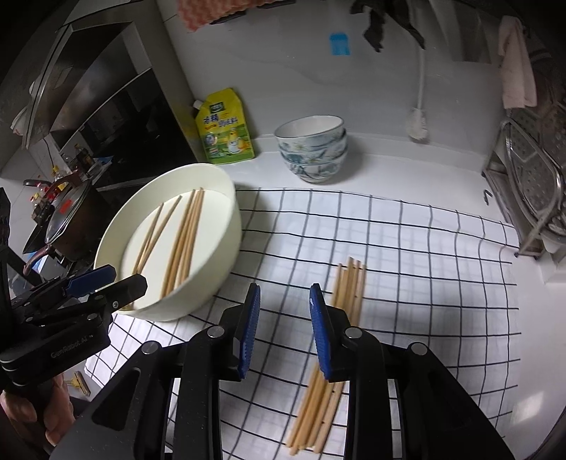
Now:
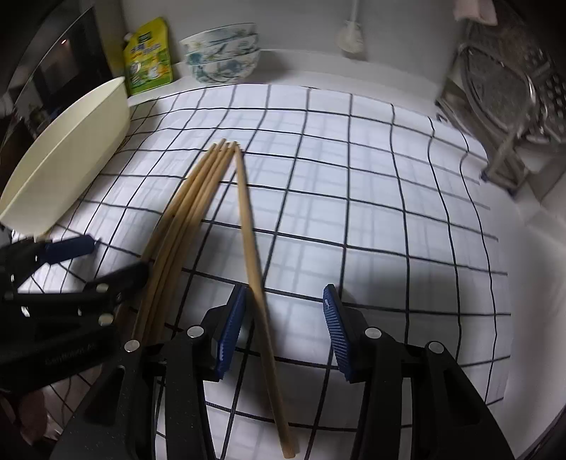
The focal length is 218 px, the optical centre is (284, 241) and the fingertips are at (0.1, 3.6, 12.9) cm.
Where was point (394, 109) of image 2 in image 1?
[458, 219]
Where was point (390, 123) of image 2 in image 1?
[456, 232]
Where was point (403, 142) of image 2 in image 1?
[464, 245]
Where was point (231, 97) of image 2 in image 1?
[338, 206]
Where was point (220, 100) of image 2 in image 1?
[328, 207]
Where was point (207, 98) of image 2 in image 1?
[315, 203]
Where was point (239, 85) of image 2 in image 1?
[342, 193]
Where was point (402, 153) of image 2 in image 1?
[462, 255]
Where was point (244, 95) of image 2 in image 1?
[349, 205]
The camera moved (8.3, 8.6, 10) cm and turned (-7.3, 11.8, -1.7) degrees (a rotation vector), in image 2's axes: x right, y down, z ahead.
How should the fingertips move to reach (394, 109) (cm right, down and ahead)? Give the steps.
Match in image 1: (458, 219)
Lens distortion: too large to triangulate
Estimated depth ≈ 18.1 cm
Right of the camera ≈ 12.0 cm
Down from the camera ≈ -14.3 cm
Offset = (right, down, depth) - fingertips = (12.0, -14.3, 18.1) - (0.1, 3.6, 12.9) = (11.9, -17.9, 5.2) cm
Between the fingers? no
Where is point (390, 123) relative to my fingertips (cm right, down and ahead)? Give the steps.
Match in image 1: (456, 232)
Lens distortion: too large to triangulate
Estimated depth ≈ 18.8 cm
Right of the camera ≈ 11.4 cm
Down from the camera ≈ -12.6 cm
Offset = (right, down, depth) - fingertips = (11.4, -12.6, 18.8) - (0.1, 3.6, 12.9) = (11.3, -16.2, 5.9) cm
Between the fingers? no
